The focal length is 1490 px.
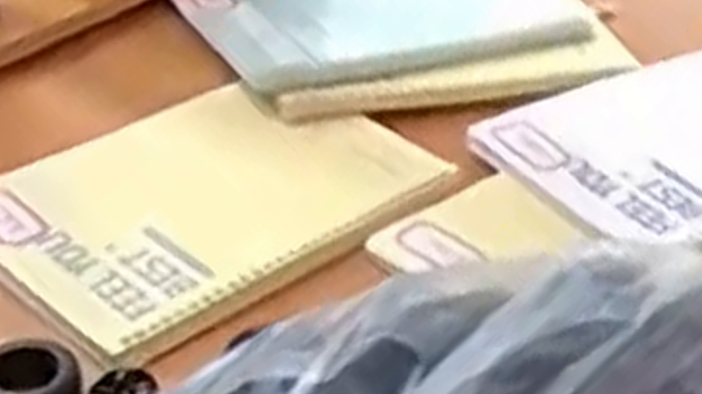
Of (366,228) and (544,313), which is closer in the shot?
(544,313)

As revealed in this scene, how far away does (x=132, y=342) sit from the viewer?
0.72 meters

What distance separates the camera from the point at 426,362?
56.1 centimetres

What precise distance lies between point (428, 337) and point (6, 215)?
32.6 centimetres

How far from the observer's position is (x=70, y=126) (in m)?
0.88

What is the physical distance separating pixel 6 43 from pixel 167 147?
159mm

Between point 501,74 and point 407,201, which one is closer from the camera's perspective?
point 407,201

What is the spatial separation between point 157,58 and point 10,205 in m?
0.16

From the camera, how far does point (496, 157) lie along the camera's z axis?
2.778 feet

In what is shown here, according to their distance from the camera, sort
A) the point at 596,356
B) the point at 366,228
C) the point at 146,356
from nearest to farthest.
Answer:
the point at 596,356, the point at 146,356, the point at 366,228

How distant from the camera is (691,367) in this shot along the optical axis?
0.59 meters

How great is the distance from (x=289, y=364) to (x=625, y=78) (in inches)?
16.09

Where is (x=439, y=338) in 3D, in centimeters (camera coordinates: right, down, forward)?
(3.4, 5.5, 57.4)

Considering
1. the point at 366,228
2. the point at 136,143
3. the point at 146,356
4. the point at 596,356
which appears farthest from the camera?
the point at 136,143

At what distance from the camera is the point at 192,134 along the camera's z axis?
872 millimetres

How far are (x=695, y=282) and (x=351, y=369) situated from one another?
151 millimetres

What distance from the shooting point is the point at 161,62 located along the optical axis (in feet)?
3.08

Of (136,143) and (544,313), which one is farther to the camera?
(136,143)

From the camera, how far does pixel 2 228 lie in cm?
80.6

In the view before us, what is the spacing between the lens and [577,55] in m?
0.94

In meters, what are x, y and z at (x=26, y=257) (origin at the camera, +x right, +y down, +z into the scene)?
(-0.165, 0.031, 0.777)

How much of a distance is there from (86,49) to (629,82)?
347mm

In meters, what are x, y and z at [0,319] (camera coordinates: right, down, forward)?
(-0.171, 0.060, 0.749)
